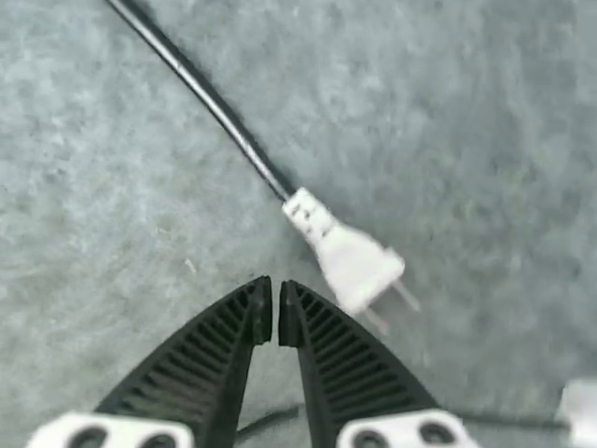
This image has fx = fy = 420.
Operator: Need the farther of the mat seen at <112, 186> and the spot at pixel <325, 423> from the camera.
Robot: mat seen at <112, 186>
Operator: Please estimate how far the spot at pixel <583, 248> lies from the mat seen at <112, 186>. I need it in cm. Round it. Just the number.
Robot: 16
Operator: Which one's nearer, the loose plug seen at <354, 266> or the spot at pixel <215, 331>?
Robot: spot at pixel <215, 331>
